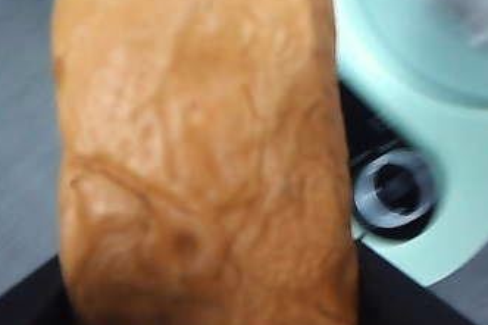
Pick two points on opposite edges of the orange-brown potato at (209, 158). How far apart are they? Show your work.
Real span ~ 4.5 cm
Endpoints: (61, 165), (347, 152)
Apparent span = sqrt((347 - 61)**2 + (165 - 152)**2) = 286 px
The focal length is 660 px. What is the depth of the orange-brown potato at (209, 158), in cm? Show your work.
Depth = focal length * real span / apparent span = 660 * 4.5 / 286 = 10.4 cm
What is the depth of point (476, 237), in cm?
32.3
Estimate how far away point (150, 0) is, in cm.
9.9
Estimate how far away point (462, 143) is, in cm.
33.1
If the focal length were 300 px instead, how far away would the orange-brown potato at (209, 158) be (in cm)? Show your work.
Depth = focal length * real span / apparent span = 300 * 4.5 / 286 = 4.7 cm
